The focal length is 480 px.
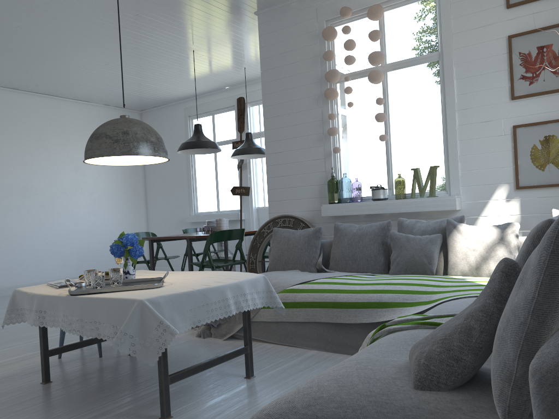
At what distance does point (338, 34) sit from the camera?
548 cm

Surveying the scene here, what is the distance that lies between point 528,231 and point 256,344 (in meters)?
2.65

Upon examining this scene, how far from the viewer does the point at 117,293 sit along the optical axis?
297 centimetres

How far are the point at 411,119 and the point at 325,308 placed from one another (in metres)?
2.30

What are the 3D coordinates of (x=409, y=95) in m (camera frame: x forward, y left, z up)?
(5.03, -1.35, 1.27)

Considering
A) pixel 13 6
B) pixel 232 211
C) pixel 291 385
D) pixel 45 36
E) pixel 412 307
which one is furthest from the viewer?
pixel 232 211

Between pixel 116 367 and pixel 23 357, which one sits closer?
pixel 116 367

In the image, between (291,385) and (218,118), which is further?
(218,118)

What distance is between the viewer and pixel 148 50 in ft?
23.5

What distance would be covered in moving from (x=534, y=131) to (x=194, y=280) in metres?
3.23

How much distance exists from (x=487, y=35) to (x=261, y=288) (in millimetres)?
3184

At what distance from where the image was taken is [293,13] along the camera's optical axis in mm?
5742

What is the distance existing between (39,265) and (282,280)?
635 cm

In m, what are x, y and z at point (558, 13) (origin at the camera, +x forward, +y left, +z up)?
(4.17, -2.40, 1.77)

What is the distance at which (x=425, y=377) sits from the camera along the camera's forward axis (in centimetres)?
158

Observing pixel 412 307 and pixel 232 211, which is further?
pixel 232 211

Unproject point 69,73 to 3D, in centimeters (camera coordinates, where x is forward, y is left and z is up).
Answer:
(801, 347, 240)

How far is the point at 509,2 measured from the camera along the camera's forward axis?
436 cm

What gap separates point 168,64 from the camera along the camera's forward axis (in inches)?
308

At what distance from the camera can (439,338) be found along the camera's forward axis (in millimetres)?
1615

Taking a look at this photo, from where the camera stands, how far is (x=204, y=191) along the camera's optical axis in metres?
10.0

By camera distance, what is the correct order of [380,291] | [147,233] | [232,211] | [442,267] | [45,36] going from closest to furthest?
[380,291] < [442,267] < [45,36] < [147,233] < [232,211]

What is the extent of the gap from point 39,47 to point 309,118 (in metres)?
4.08
